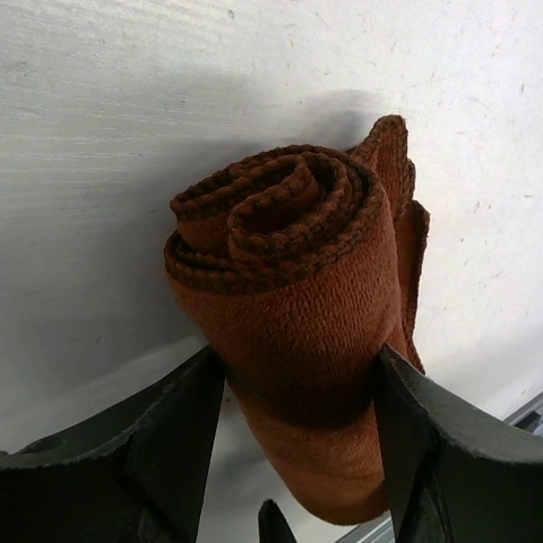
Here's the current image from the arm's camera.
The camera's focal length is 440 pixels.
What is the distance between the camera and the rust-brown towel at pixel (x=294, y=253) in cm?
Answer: 10.3
